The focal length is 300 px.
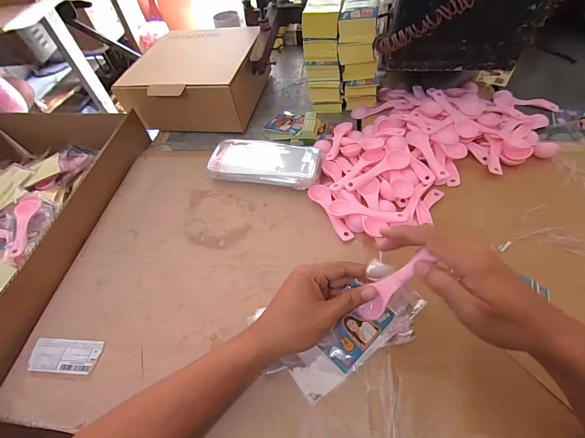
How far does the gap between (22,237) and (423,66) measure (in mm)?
725

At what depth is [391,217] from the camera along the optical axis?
1.392 ft

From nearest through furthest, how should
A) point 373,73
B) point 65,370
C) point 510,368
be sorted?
point 510,368, point 65,370, point 373,73

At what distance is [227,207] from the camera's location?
1.642 feet

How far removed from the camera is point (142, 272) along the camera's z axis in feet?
1.45

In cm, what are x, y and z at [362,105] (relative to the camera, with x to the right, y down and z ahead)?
(14.8, -24.2, 63.5)

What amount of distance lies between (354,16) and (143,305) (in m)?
0.55

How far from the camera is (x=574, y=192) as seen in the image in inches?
17.57

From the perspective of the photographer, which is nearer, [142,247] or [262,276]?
[262,276]

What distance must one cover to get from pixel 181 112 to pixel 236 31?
0.849ft

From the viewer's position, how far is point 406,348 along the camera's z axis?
0.35 meters

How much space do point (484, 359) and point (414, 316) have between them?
0.08 meters

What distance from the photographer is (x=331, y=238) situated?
446 mm

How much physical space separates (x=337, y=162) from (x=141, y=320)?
0.39 m

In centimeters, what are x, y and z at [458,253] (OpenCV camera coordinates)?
(14.7, 3.1, 26.6)

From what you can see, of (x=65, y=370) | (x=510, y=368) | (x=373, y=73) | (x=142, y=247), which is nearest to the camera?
(x=510, y=368)

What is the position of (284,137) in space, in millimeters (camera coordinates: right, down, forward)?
(-16, -163, 599)

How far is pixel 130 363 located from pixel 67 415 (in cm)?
8.5

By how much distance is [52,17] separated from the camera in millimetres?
1683

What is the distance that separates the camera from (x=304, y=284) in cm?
31.6

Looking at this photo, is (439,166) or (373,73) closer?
(439,166)

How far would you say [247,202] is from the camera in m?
0.51

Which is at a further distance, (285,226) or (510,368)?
(285,226)
